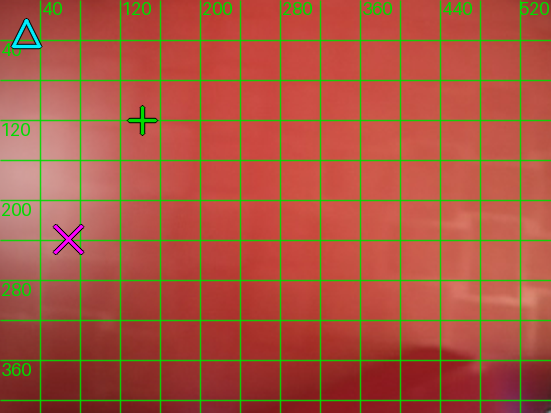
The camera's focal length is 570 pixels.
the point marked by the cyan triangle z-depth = 75 mm
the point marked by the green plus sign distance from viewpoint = 71 mm
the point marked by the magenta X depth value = 69 mm
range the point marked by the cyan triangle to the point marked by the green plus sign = 19 mm
